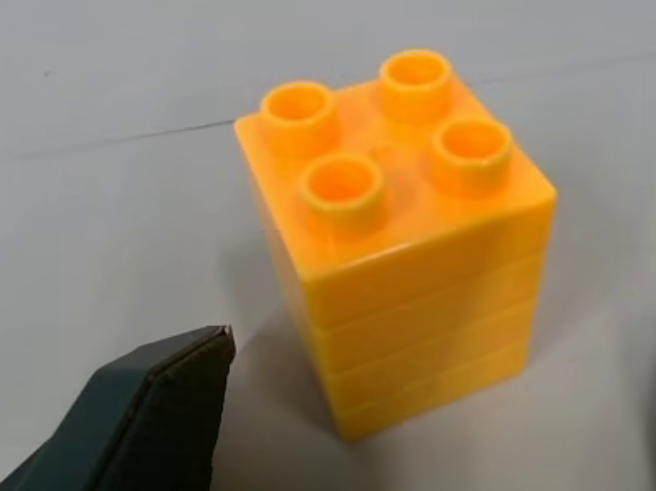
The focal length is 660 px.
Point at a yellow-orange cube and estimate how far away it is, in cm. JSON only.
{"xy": [399, 242], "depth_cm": 7.8}
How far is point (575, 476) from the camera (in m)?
0.098
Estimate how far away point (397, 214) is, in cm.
8.1
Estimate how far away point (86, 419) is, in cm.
6.6
